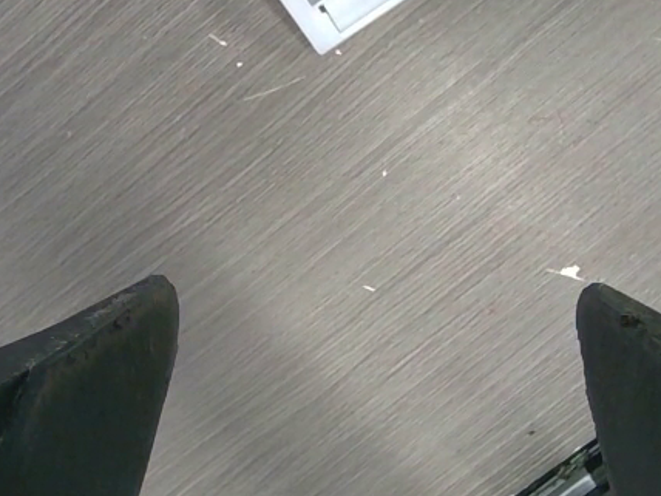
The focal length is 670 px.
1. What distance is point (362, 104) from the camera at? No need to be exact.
Its depth is about 38 cm.
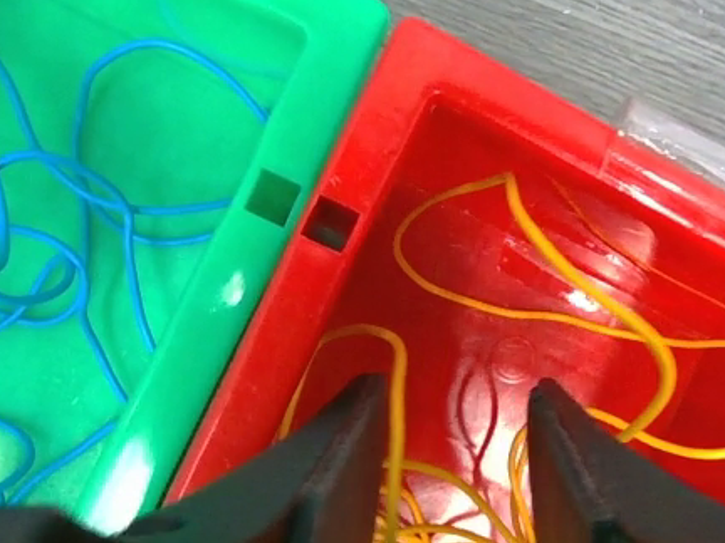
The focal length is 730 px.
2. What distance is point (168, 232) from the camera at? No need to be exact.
Its depth is about 19 cm.
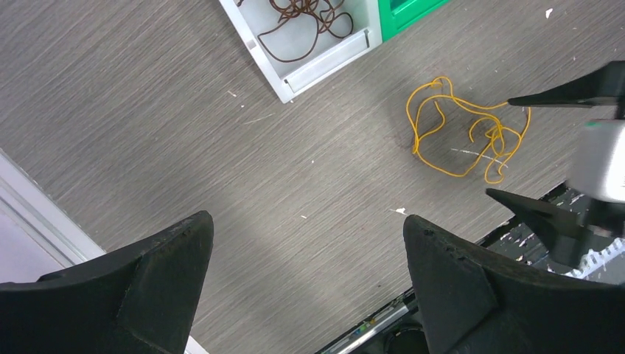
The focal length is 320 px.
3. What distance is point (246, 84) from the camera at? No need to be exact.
Its depth is about 36 cm.
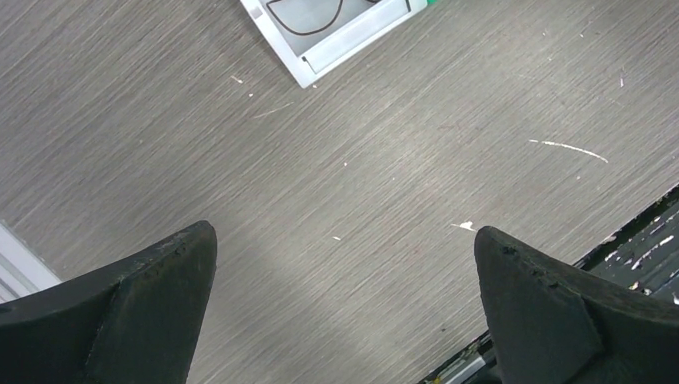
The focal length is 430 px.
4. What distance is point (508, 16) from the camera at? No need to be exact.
Its depth is about 37 cm.
